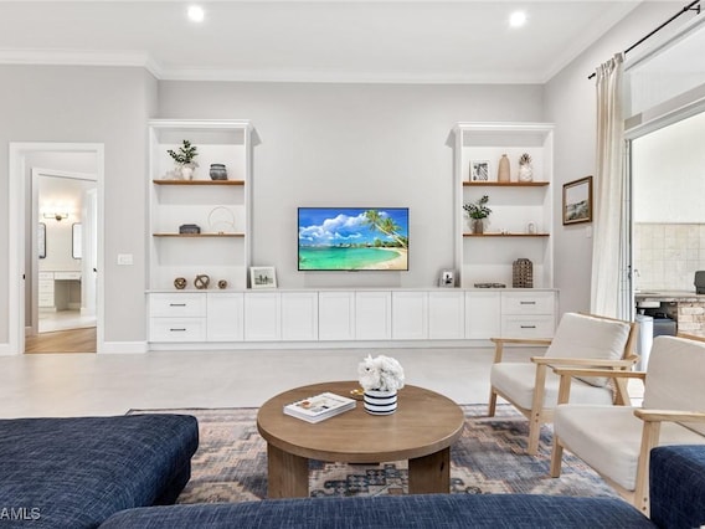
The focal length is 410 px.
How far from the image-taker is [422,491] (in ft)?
5.21

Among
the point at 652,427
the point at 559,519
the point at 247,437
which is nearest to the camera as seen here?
the point at 559,519

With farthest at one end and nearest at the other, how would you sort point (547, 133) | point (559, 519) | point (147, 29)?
1. point (547, 133)
2. point (147, 29)
3. point (559, 519)

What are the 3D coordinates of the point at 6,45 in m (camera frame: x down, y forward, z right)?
(-2.36, 4.37, -3.72)

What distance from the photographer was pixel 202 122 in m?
4.70

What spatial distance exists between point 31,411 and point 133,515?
2505mm

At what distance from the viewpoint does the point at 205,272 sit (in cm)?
501

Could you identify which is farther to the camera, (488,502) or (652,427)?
(652,427)

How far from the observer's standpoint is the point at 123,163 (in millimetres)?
4590

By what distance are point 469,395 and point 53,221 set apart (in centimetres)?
805

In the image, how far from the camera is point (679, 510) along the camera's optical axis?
1.00 meters

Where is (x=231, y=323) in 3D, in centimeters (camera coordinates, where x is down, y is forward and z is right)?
(68, 466, -139)

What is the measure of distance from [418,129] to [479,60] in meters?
1.02

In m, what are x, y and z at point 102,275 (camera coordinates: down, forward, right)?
(0.12, 4.55, -2.81)

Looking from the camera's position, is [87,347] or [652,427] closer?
[652,427]

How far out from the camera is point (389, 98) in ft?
16.8

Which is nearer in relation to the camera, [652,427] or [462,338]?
[652,427]

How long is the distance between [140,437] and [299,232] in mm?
3586

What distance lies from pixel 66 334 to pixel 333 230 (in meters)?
4.22

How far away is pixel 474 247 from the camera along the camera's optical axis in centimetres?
516

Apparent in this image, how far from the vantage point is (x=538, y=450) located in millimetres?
2189

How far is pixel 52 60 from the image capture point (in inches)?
178

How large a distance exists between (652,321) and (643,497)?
2.95 metres
